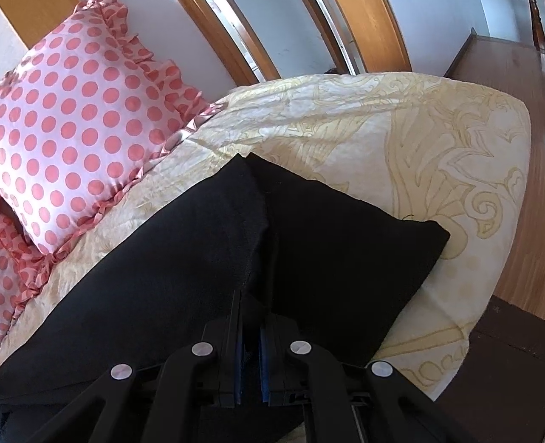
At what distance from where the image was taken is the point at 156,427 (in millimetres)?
42

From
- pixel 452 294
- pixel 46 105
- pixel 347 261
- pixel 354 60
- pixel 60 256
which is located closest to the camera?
pixel 452 294

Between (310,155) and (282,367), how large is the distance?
162 mm

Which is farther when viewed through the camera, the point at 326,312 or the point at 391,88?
the point at 391,88

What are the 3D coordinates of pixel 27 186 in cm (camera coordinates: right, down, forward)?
(-40.2, -6.5, 29.1)

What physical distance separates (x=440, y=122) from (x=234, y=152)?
197mm

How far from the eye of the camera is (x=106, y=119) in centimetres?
32.9

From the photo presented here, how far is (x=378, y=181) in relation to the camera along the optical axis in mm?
149

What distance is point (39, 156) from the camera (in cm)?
28.6

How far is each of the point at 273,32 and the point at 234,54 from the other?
1914 mm

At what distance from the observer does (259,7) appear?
1.796 m

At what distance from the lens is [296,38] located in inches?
83.74

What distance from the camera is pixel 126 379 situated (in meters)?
0.056

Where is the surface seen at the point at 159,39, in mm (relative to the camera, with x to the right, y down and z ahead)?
(-246, -422, 452)

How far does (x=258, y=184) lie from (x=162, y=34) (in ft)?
1.790

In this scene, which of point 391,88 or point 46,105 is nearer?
point 391,88

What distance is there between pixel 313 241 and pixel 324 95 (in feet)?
0.664

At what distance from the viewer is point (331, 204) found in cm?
14.4

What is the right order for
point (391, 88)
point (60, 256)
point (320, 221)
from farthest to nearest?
point (60, 256) > point (391, 88) > point (320, 221)

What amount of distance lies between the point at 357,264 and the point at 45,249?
505 millimetres

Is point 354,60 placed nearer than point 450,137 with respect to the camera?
No

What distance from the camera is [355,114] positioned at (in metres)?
0.210

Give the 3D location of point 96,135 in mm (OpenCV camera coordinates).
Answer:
(-270, -139, 326)
